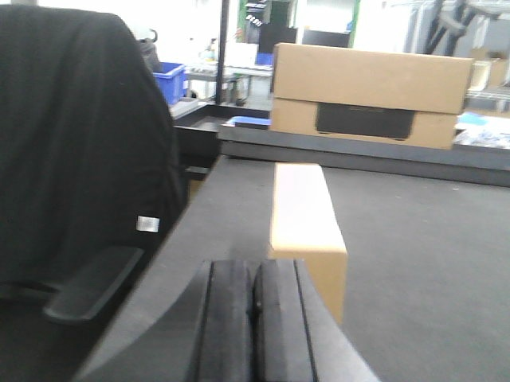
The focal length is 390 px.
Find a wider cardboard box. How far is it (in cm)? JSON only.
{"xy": [402, 99], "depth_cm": 96.9}
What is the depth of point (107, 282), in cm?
65.4
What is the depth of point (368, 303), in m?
0.460
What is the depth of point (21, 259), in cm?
86.2
